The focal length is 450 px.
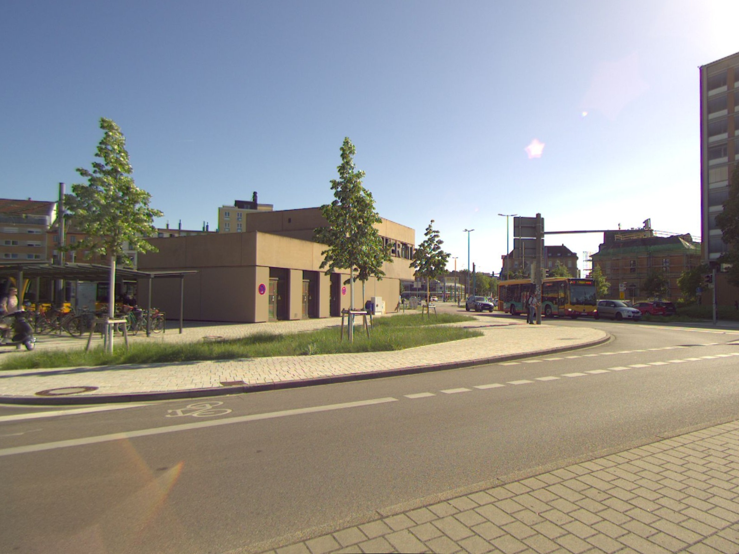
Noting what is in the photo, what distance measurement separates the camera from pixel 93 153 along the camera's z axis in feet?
38.5

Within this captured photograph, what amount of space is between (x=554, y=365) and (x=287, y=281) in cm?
1923

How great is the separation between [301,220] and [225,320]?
39.7ft

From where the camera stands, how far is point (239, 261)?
78.9 feet

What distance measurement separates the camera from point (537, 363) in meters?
9.43

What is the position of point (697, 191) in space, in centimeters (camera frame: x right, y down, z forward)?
(5339, -1332, 7159)

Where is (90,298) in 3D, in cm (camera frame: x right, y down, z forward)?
(-1481, 110, 2497)

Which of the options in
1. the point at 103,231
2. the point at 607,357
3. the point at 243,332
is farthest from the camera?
the point at 243,332

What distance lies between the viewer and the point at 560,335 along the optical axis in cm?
1517

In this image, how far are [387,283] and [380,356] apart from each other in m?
28.0

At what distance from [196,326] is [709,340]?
19.5 meters

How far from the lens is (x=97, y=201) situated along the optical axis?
37.0ft

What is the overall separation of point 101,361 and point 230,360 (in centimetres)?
312

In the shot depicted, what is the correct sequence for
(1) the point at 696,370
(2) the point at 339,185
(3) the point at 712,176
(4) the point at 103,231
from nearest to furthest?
(1) the point at 696,370 → (4) the point at 103,231 → (2) the point at 339,185 → (3) the point at 712,176

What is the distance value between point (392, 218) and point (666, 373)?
32.0m

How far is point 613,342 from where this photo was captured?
1361 centimetres

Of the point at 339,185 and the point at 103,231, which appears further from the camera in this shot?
the point at 339,185

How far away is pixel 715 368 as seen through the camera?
8.40 meters

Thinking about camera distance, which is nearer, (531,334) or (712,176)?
(531,334)

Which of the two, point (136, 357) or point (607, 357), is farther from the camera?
point (136, 357)

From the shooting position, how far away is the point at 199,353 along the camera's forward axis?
11.3 m

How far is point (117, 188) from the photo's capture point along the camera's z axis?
11.7 metres

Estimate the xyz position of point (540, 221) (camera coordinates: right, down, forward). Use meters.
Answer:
(10.16, -3.18, 26.54)
